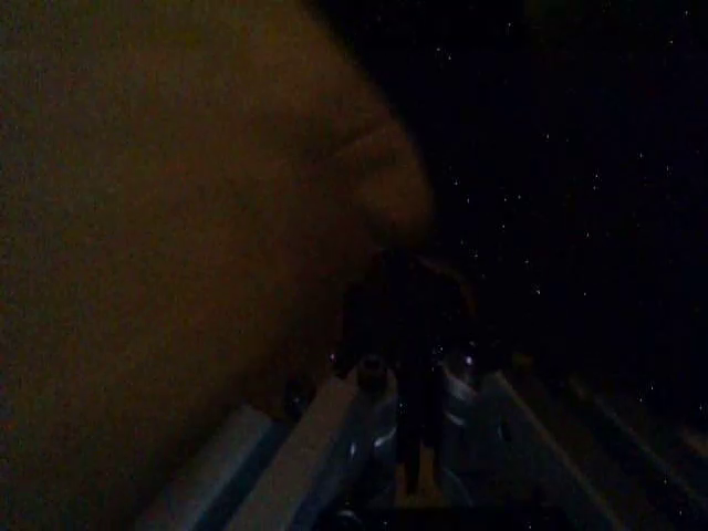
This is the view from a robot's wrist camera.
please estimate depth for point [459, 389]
around 8.6 centimetres
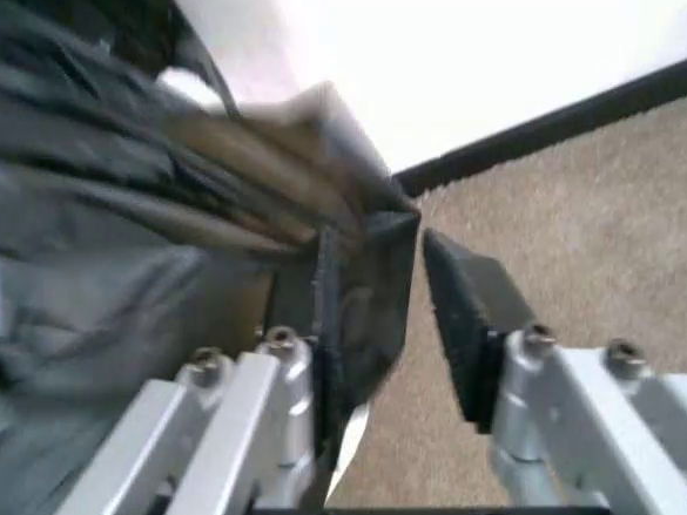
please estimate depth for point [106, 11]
around 35.2 centimetres
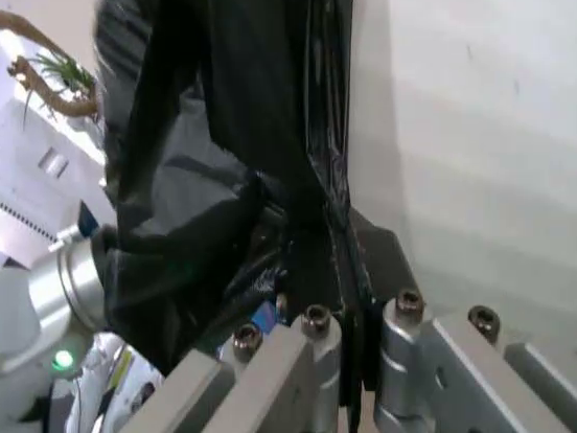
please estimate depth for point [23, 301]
around 30.6 centimetres
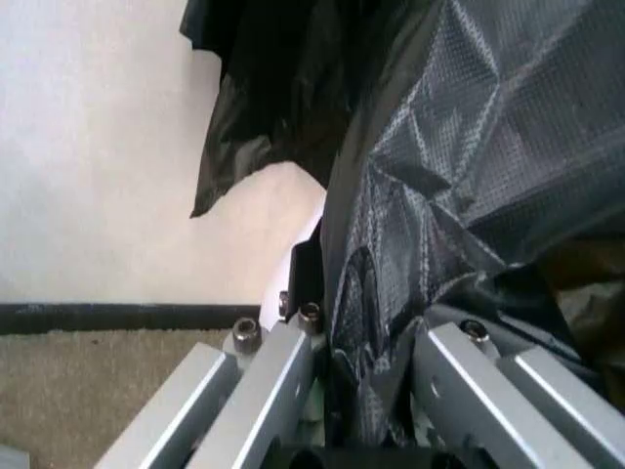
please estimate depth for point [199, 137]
around 37.7 centimetres
